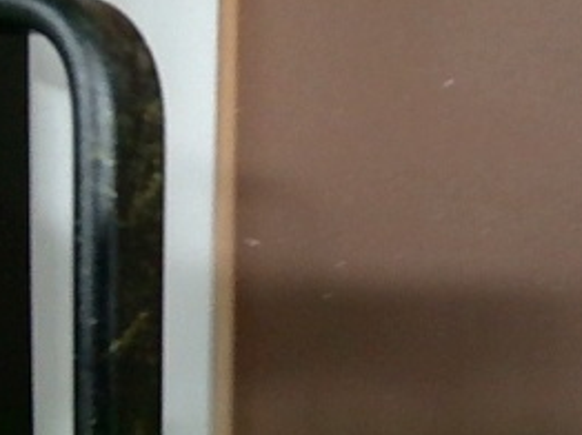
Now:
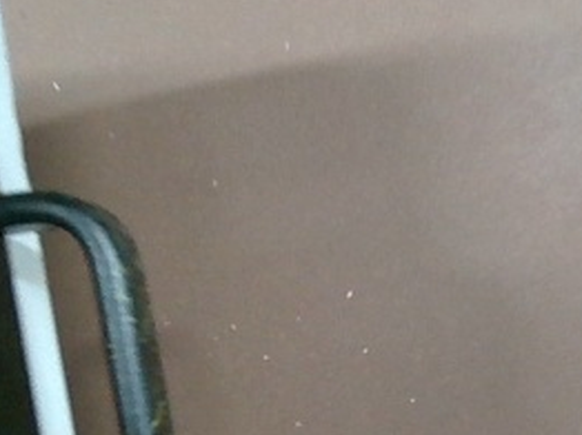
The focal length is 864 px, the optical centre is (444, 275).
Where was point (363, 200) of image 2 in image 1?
out of view
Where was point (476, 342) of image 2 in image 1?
out of view
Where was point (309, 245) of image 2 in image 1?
out of view
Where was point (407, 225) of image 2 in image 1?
out of view
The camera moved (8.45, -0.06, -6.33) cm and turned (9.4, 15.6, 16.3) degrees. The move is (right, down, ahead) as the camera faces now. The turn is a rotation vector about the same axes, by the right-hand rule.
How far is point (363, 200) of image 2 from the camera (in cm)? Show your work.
Match in image 1: out of view, so can't triangulate
Estimated depth ≈ 31.8 cm
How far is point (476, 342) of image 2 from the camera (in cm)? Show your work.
Match in image 1: out of view, so can't triangulate
Estimated depth ≈ 31.5 cm
